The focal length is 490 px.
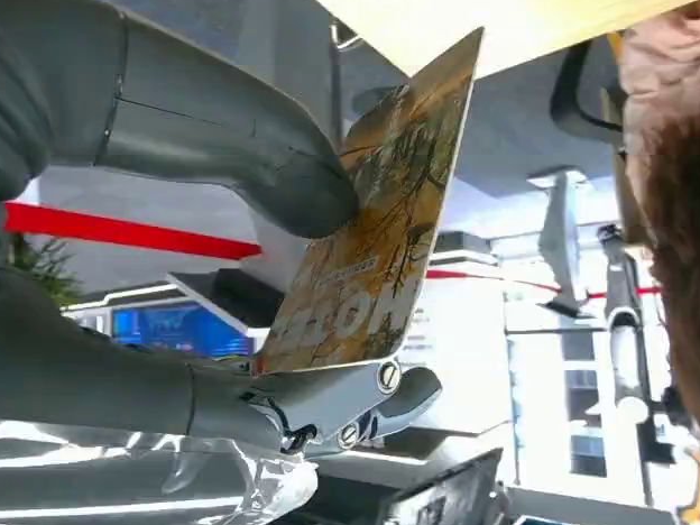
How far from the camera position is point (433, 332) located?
4642 millimetres

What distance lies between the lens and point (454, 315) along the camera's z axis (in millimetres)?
4638

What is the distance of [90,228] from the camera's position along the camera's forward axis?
2.859 feet

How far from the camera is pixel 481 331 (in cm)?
461.6

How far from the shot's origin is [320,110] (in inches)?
49.52
